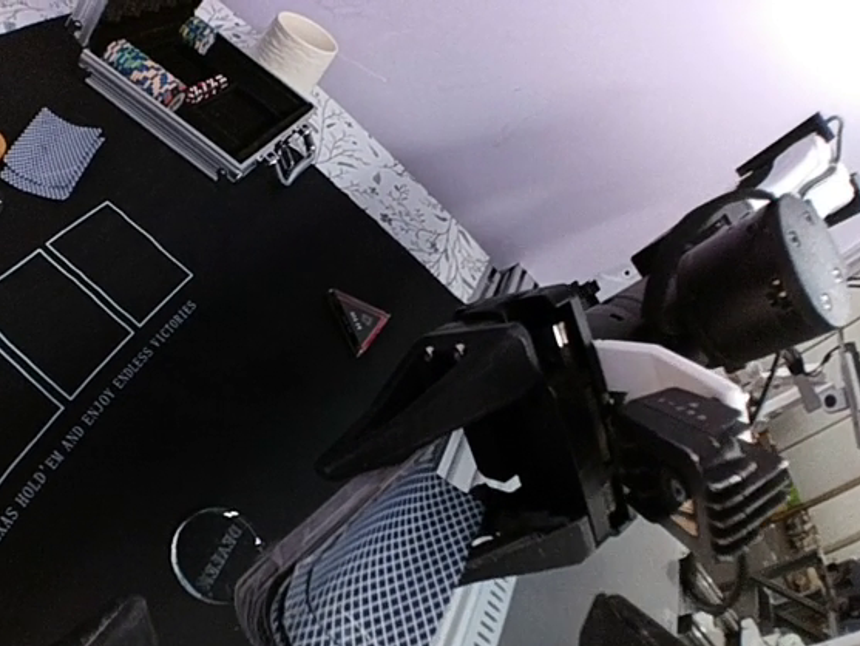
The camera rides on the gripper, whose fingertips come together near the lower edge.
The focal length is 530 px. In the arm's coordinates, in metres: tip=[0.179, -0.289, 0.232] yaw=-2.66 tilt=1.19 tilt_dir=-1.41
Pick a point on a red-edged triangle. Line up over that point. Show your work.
Red-edged triangle: at (362, 320)
Where the gripper would land: (275, 643)
Gap right in the image ≈ 0.155 m
Gap up in the image ≈ 0.305 m
Image right, in the arm's axes = (cos(yaw), sin(yaw)) = (cos(-2.66), sin(-2.66)) = (-0.886, -0.463)
Image up, in the arm's axes = (-sin(yaw), cos(yaw)) = (0.463, -0.886)
Move = gap right × image right + gap up × image up = 0.155 × (-0.886, -0.463) + 0.305 × (0.463, -0.886) = (0.004, -0.342) m
Target = tip + move = (0.179, -0.289) + (0.004, -0.342) = (0.183, -0.631) m
Distance to move = √(0.004² + (-0.342)²) = 0.342 m
Lined up already (within 0.02 m)? 0.342 ≥ 0.02, so no
